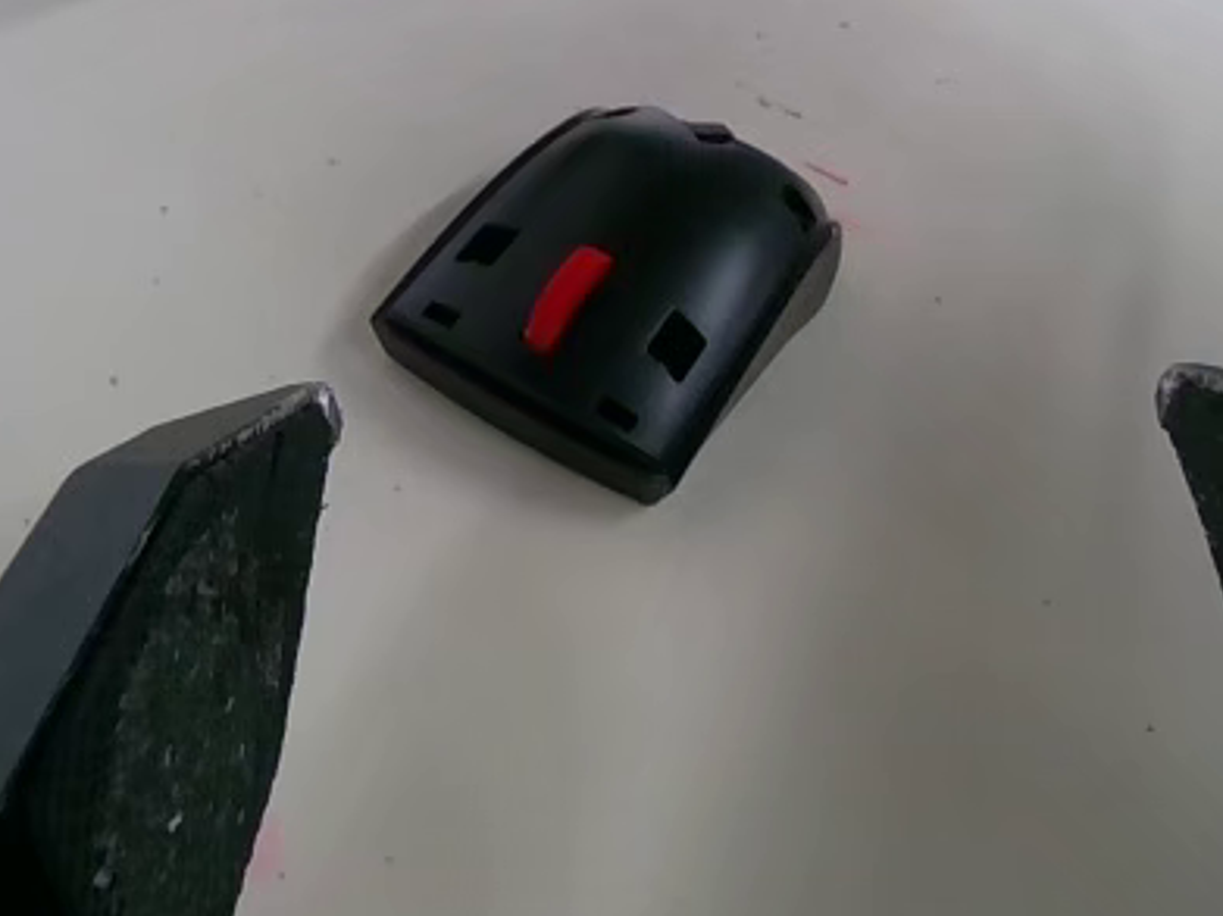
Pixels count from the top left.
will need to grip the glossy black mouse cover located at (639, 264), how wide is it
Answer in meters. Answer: 0.057 m.
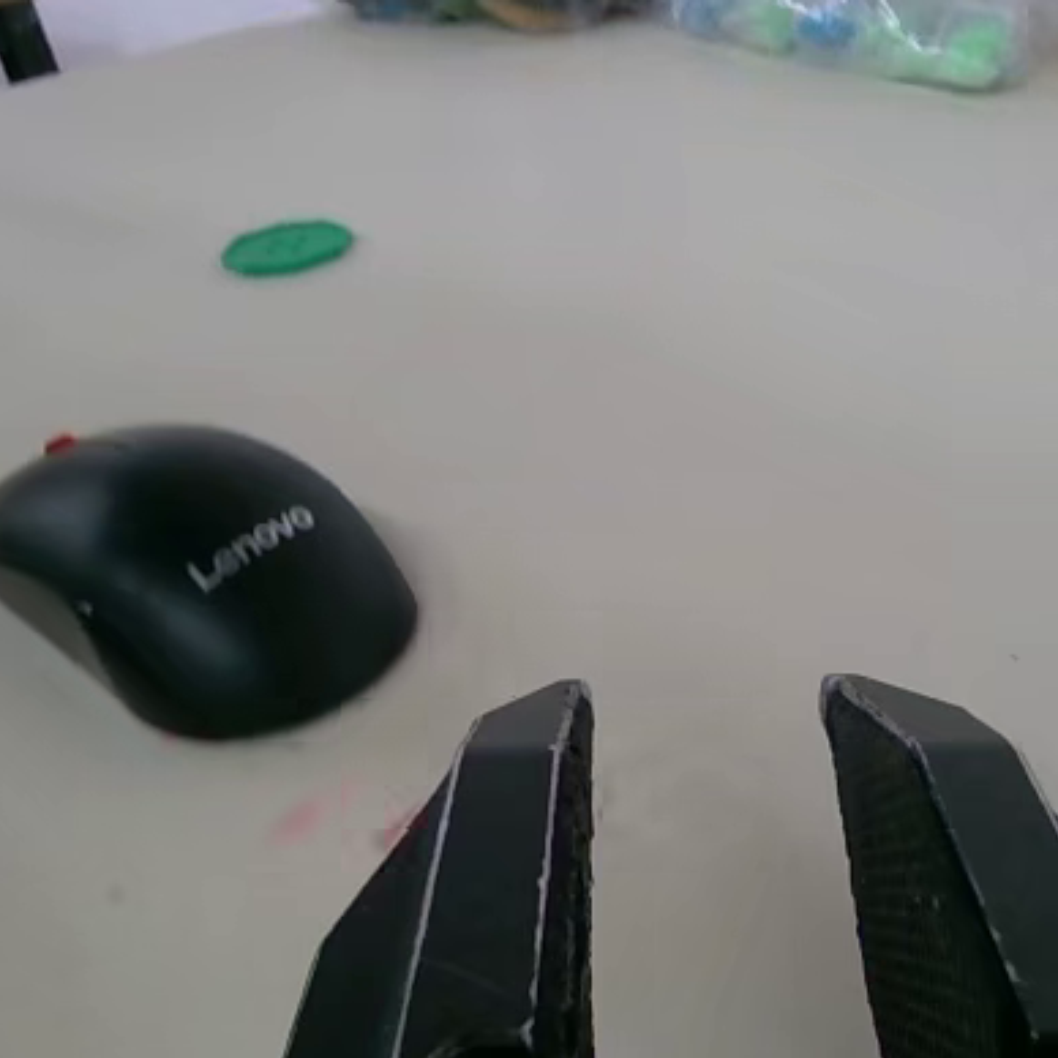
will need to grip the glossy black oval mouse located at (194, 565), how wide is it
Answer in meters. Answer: 0.059 m.
